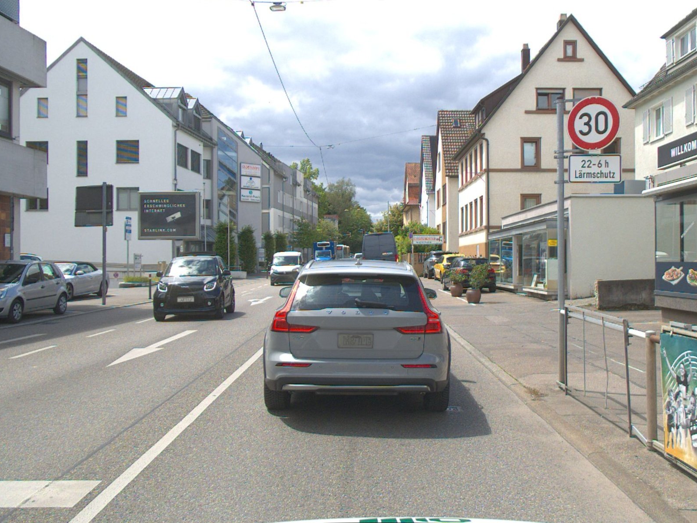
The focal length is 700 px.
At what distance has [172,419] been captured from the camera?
22.3ft

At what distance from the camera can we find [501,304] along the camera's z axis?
2171 centimetres

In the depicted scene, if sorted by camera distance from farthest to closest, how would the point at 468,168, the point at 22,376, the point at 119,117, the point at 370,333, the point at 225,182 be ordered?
the point at 225,182, the point at 119,117, the point at 468,168, the point at 22,376, the point at 370,333

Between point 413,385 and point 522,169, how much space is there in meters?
32.4

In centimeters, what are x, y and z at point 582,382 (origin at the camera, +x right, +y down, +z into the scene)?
(280, 138, 832)

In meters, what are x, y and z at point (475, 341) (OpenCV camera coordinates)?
(2.30, 1.39, 12.67)

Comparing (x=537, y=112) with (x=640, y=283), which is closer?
(x=640, y=283)

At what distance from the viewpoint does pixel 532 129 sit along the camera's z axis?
3690 cm

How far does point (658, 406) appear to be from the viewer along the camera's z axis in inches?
212

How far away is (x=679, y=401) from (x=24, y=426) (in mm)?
5614

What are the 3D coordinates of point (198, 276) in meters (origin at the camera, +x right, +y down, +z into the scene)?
(-3.83, 0.36, 18.22)

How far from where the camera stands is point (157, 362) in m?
10.5

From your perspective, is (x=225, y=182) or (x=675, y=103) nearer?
(x=675, y=103)

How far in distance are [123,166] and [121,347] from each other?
41.5 metres

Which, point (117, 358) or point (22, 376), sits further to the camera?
point (117, 358)

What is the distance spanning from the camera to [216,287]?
1802 cm

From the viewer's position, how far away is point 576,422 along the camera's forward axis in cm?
654

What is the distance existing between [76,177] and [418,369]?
49915mm

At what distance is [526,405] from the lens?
7.40m

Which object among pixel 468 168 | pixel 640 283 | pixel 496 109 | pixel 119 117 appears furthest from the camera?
pixel 119 117

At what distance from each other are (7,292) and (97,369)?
8846mm

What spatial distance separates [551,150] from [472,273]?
1643cm

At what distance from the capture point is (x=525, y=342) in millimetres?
12350
